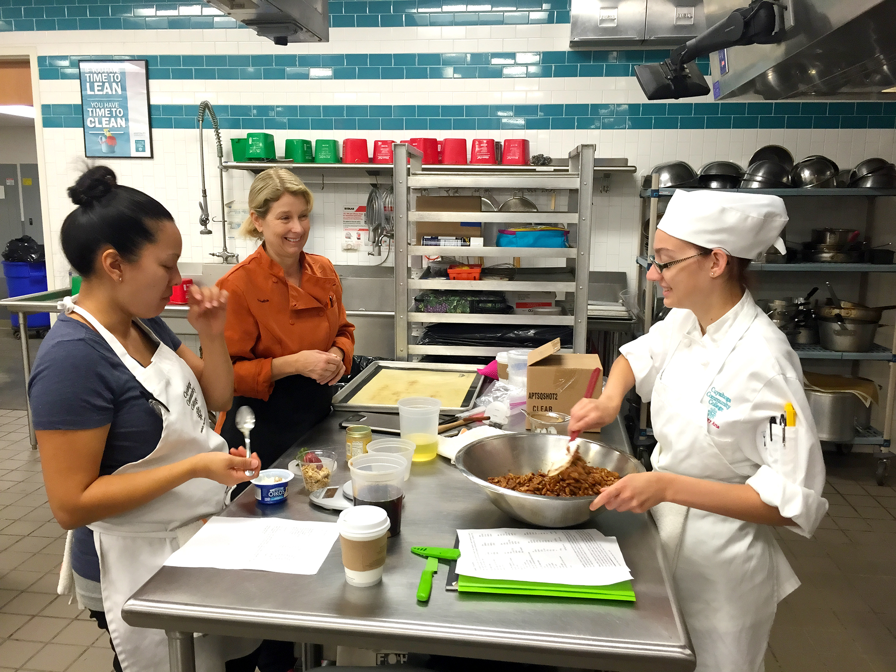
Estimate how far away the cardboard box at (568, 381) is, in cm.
212.5
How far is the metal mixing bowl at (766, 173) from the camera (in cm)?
420.3
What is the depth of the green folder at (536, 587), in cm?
121.2
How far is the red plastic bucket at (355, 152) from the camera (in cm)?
500.0
